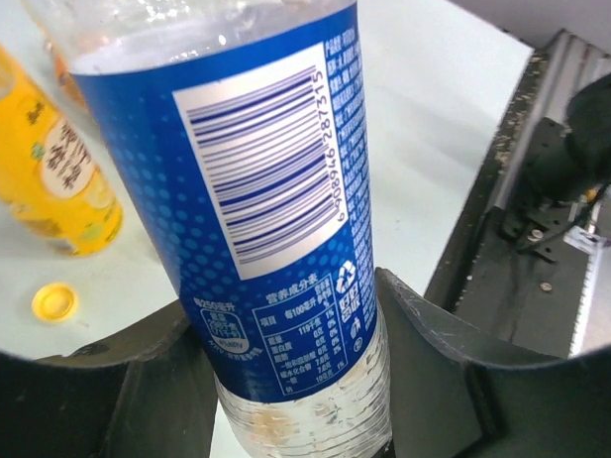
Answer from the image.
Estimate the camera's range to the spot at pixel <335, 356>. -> Depth: 9.3 cm.
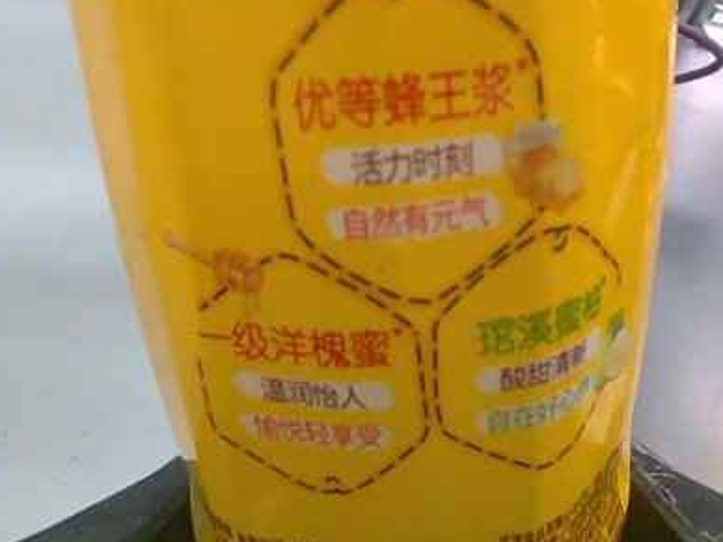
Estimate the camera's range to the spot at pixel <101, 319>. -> Depth: 39.0 cm.
